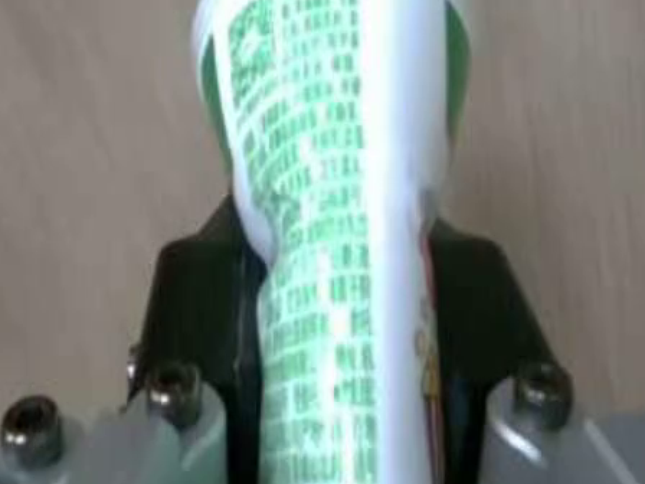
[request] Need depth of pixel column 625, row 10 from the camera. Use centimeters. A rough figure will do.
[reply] 24
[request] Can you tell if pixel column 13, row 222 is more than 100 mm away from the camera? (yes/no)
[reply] yes
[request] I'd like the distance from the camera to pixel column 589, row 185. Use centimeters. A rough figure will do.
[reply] 21
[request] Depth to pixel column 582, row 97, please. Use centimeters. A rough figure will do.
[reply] 22
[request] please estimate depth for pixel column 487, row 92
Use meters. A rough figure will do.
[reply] 0.23
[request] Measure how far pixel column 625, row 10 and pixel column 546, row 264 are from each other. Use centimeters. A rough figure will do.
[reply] 8
